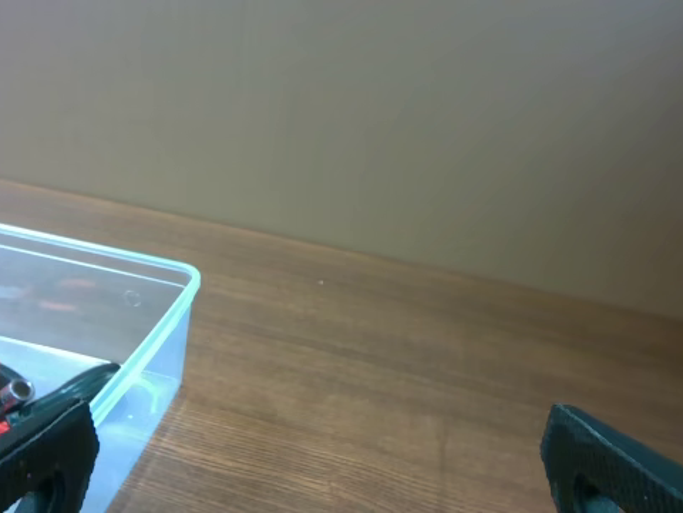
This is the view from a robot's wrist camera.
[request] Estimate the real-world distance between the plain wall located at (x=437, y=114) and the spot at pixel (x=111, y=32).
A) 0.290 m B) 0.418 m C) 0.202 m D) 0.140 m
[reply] B) 0.418 m
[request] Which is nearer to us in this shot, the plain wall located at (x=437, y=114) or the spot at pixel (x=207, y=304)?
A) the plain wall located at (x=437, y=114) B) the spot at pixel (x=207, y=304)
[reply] B) the spot at pixel (x=207, y=304)
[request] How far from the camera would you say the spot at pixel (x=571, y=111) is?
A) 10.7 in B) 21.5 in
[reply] B) 21.5 in
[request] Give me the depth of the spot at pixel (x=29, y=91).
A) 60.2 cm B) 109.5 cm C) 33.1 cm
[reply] A) 60.2 cm
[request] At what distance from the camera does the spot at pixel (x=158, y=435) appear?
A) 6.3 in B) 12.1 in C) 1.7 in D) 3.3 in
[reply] B) 12.1 in
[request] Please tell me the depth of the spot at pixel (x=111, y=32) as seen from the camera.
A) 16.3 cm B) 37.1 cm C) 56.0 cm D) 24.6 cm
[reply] C) 56.0 cm
